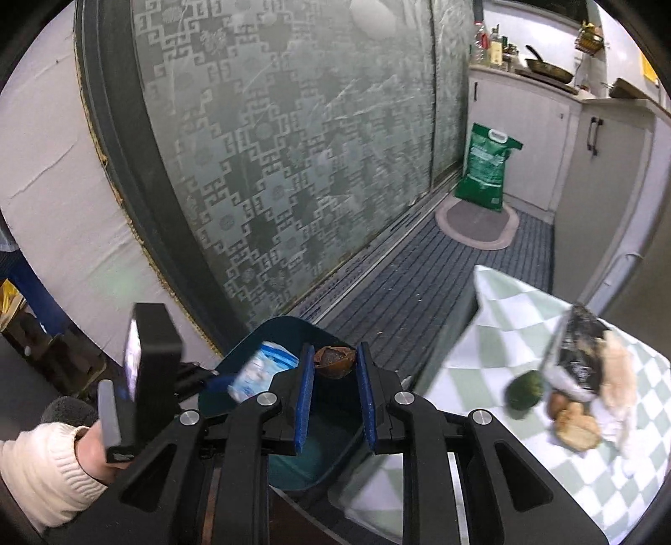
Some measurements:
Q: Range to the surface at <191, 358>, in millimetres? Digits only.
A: 381
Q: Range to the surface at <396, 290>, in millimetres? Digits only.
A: 807
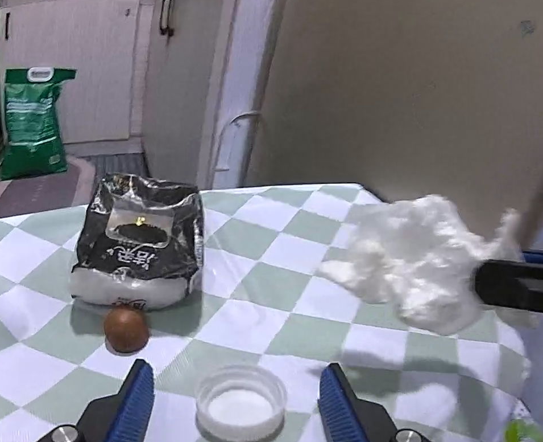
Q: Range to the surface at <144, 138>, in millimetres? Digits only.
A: 1291
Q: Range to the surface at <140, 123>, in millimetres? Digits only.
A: 1329
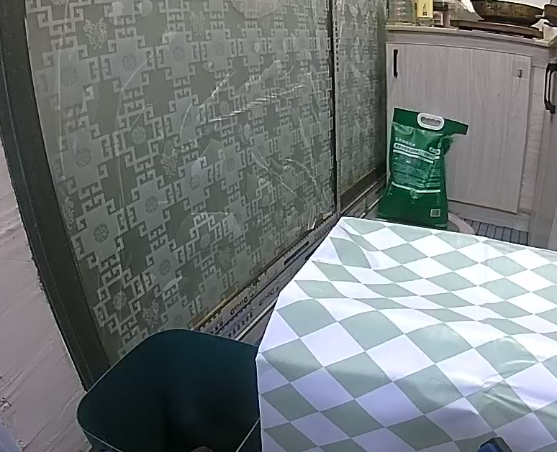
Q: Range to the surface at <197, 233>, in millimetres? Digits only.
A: 822
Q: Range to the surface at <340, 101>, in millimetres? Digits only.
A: 1300
